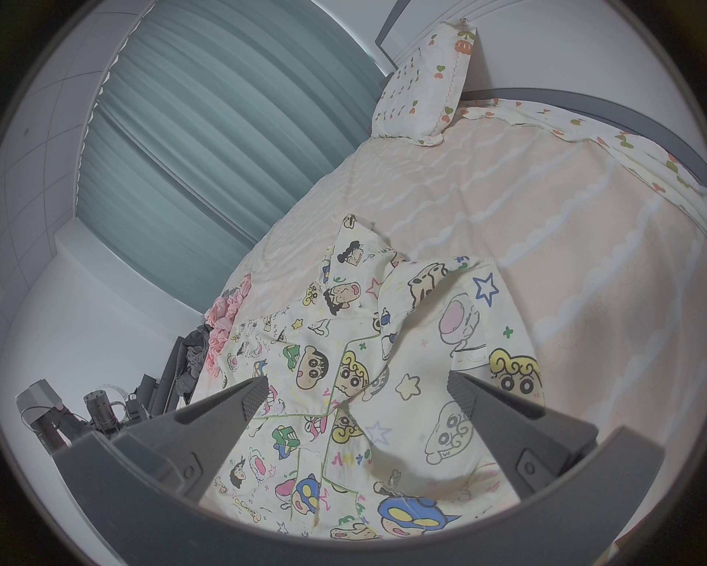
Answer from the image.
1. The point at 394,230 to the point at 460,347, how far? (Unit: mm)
about 207 millimetres
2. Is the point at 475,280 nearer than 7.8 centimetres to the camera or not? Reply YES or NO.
NO
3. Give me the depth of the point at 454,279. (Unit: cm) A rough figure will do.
about 16 centimetres
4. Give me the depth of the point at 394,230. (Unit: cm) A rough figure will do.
about 29 centimetres
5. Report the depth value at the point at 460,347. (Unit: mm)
about 136 millimetres
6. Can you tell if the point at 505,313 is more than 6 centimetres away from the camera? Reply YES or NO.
YES
